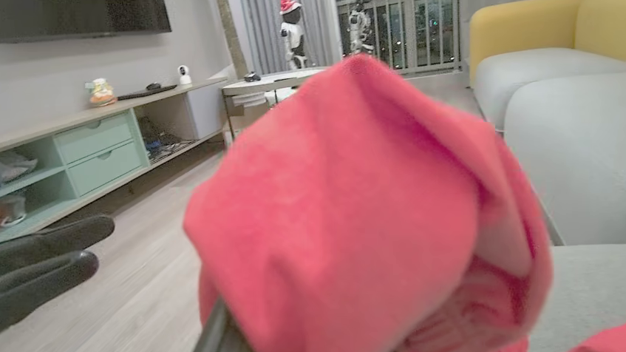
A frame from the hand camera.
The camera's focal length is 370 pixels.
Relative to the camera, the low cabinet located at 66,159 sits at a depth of 1.53 m.
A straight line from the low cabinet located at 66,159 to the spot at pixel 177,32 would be 1.48 m long.
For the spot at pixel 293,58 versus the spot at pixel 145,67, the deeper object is the spot at pixel 293,58.
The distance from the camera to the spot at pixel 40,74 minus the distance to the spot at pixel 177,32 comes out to -0.91 m.
